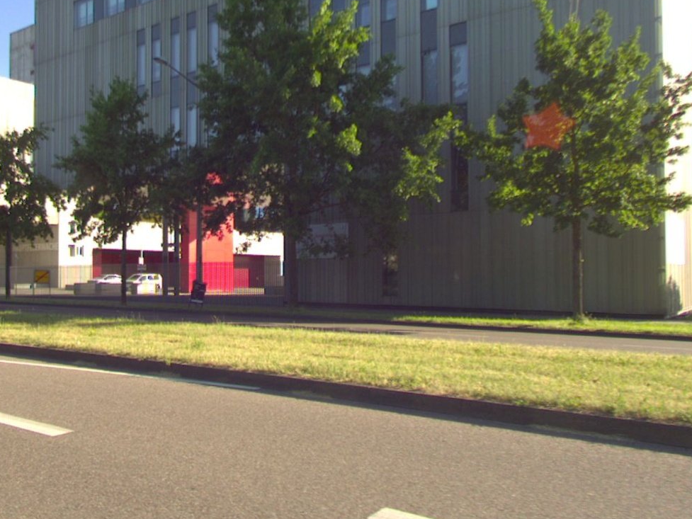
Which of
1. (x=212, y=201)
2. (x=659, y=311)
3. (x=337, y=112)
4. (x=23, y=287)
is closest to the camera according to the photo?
(x=337, y=112)

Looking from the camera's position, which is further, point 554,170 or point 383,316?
point 383,316

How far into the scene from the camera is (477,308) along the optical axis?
30.6 meters

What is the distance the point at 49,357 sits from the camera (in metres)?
10.5

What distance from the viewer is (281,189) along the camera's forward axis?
25545mm

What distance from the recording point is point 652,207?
72.7 ft

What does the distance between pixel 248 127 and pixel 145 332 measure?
13.2 meters

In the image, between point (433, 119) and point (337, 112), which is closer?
point (337, 112)

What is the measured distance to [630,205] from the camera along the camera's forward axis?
21342 millimetres

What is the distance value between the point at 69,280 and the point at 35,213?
7.59 metres

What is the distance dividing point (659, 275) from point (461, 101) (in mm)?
10038

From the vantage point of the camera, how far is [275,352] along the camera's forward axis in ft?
34.4

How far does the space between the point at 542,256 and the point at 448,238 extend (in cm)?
383

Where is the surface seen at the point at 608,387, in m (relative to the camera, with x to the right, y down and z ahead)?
(2.60, 1.26, 7.82)

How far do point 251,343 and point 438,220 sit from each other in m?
20.3

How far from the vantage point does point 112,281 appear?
4224cm

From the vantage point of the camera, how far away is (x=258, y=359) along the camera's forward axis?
9446mm

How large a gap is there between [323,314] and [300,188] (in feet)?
24.5

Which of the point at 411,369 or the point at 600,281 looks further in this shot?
the point at 600,281

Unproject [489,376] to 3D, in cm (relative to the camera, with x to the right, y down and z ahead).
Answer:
(156, 128, 842)

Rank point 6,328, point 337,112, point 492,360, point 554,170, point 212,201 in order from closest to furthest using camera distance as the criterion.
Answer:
point 492,360 → point 6,328 → point 554,170 → point 337,112 → point 212,201

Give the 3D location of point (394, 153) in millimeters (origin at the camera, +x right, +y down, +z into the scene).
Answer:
(1762, -3928, 27641)

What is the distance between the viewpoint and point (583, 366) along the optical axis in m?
9.34
